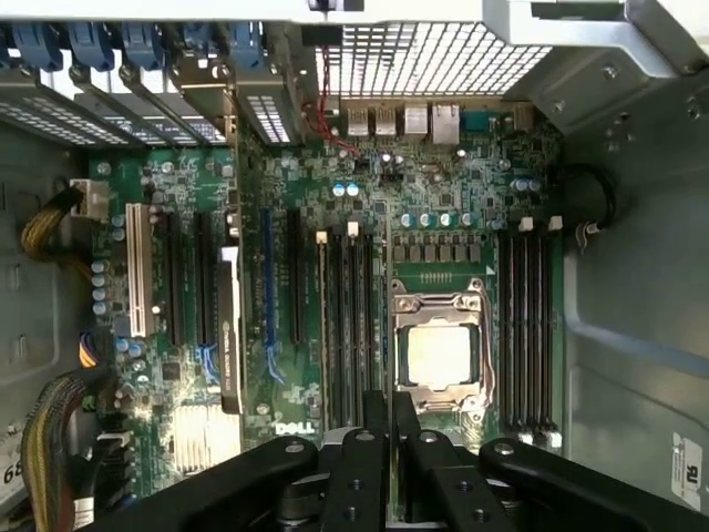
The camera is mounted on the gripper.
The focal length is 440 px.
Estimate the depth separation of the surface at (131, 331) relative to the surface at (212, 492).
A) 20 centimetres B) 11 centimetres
A
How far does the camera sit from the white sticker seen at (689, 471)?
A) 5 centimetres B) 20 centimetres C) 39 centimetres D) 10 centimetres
B
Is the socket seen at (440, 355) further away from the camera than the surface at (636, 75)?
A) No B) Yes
B
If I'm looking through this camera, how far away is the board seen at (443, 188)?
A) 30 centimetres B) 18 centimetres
A
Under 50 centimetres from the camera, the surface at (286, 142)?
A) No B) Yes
B
